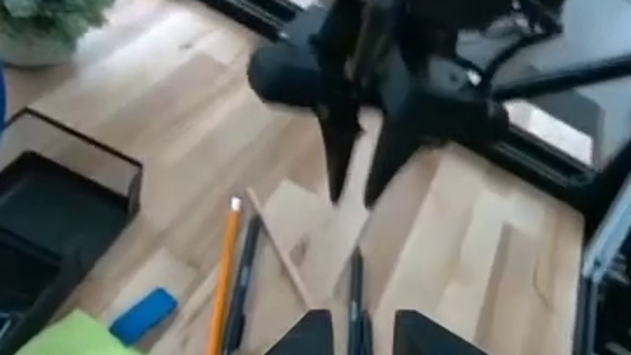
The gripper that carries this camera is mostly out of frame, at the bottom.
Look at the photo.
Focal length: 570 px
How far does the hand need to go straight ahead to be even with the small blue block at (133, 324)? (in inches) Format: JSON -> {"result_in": 10.1}
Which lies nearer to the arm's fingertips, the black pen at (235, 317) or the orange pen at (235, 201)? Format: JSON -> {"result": "black pen"}
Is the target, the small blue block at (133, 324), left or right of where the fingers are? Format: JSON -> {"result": "left"}
